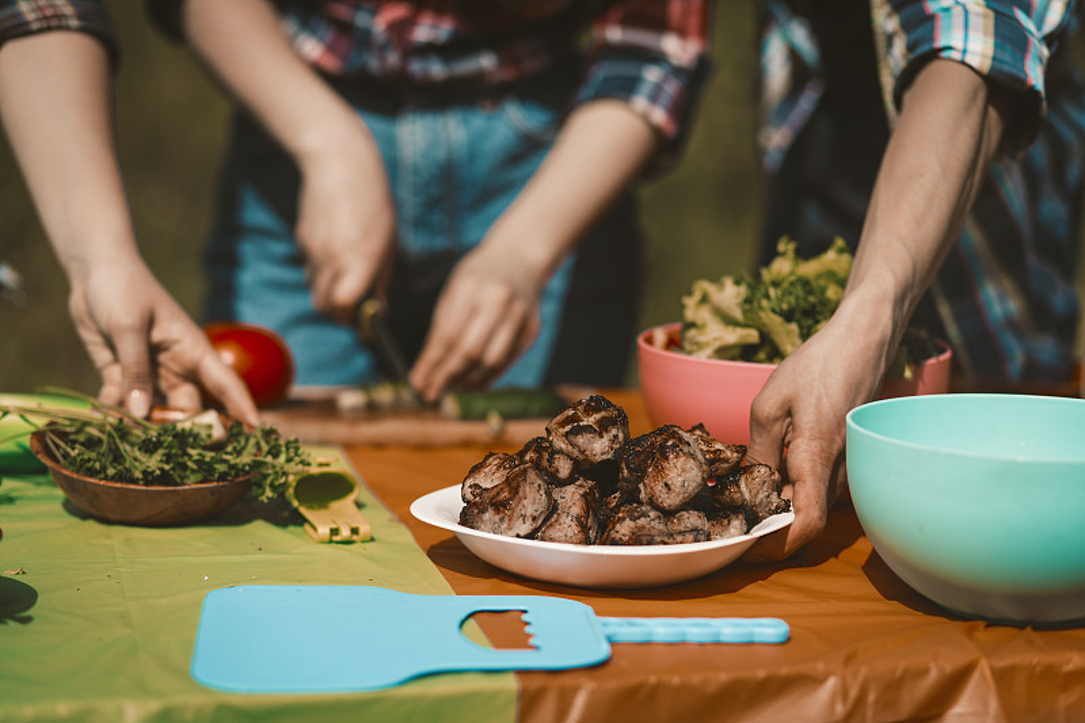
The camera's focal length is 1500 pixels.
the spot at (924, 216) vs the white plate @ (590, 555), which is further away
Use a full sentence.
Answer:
Of the pair the spot at (924, 216) and the white plate @ (590, 555), the one farther out is the spot at (924, 216).
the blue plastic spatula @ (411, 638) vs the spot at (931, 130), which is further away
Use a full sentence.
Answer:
Of the pair the blue plastic spatula @ (411, 638) and the spot at (931, 130), the one farther out is the spot at (931, 130).
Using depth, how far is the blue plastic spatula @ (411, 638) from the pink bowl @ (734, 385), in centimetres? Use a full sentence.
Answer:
Taking depth into account, the blue plastic spatula @ (411, 638) and the pink bowl @ (734, 385) are 35.5 centimetres apart.
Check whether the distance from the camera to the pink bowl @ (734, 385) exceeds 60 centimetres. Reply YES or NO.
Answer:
YES.
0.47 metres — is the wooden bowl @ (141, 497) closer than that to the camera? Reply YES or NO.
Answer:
NO.
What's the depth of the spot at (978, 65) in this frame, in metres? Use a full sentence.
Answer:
The camera sees the spot at (978, 65) at a depth of 1.098 metres.
